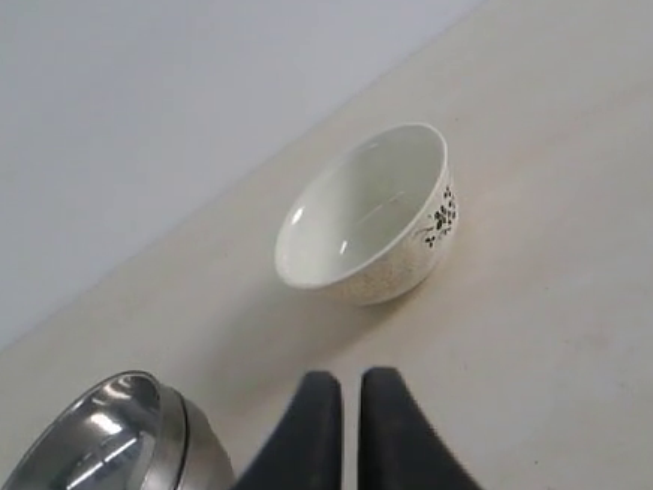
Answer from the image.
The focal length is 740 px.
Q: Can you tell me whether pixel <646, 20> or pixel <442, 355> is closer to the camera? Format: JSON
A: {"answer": "pixel <442, 355>"}
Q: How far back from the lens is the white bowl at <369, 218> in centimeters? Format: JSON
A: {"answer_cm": 48.8}
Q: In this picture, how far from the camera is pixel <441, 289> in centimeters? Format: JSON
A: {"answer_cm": 41.7}
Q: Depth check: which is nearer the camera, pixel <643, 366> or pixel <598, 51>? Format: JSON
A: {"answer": "pixel <643, 366>"}
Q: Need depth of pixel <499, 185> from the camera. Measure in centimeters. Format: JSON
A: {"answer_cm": 44.8}
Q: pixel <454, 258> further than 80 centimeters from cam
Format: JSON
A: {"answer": false}
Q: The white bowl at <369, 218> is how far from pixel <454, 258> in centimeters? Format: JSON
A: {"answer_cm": 8.0}
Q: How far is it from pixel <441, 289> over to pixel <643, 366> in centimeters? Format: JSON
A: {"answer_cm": 13.5}
